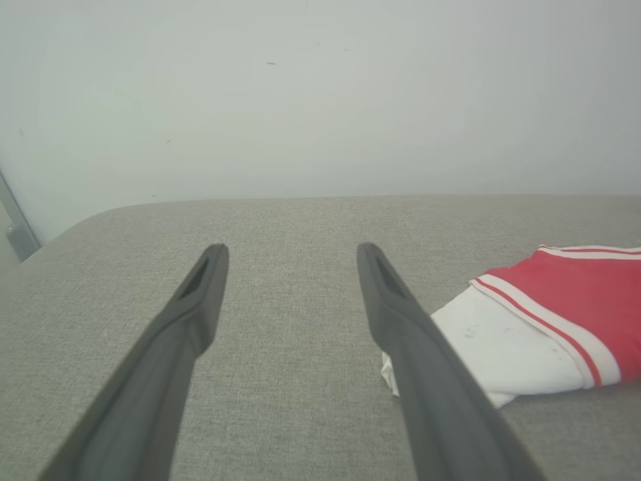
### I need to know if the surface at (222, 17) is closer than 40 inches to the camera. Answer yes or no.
Yes.

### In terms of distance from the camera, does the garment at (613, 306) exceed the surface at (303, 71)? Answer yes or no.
No.

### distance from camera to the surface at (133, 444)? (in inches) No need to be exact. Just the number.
2

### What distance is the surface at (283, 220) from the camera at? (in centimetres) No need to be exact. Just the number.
40

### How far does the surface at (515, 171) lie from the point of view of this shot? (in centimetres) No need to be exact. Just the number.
59

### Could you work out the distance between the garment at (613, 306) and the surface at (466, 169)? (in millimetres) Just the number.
417

